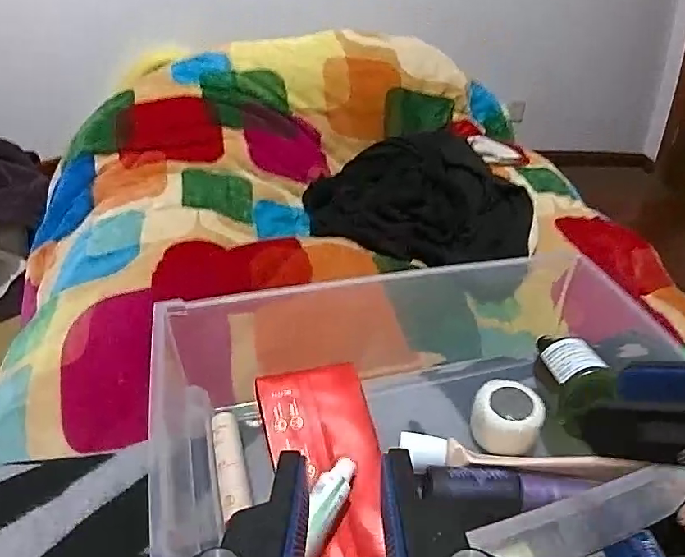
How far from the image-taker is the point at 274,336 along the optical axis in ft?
0.874

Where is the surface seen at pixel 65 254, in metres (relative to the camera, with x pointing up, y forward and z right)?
(0.040, 0.585, -0.359)

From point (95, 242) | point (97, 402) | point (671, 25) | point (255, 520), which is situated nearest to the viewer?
point (255, 520)

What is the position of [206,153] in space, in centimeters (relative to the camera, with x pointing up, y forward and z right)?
(18.3, 69.2, -19.4)

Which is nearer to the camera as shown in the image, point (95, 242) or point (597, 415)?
point (597, 415)

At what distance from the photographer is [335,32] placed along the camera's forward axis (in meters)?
0.821

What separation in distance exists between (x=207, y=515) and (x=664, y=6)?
2.542m

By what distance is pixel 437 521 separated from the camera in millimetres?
88

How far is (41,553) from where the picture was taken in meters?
0.183

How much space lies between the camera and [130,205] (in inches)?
23.78

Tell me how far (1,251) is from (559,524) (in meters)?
0.873

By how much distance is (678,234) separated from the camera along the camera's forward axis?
1.716 meters

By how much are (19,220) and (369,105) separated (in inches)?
24.04

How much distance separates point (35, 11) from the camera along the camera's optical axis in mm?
1189

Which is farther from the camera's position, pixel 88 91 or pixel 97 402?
pixel 88 91

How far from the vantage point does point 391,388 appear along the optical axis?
29.6cm

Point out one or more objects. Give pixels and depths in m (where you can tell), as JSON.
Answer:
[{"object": "white-green toothpaste tube", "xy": [326, 508]}, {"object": "red pouch", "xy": [324, 416], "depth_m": 0.246}, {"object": "clear plastic box", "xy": [349, 290]}, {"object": "purple bottle", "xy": [479, 485]}]

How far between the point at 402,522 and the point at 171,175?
25.14 inches
